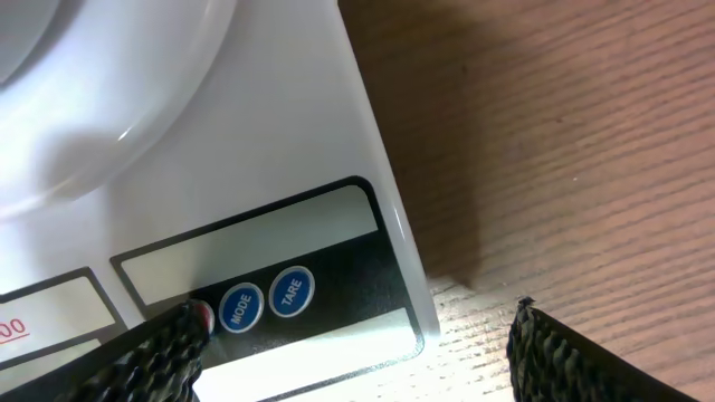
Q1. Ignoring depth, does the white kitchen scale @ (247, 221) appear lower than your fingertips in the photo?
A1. no

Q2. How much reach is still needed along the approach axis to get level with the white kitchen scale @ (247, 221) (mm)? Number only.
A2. 7

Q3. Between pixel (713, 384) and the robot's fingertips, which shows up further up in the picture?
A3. the robot's fingertips

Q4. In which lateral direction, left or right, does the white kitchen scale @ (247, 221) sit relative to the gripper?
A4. left

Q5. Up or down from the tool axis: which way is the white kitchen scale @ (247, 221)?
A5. up

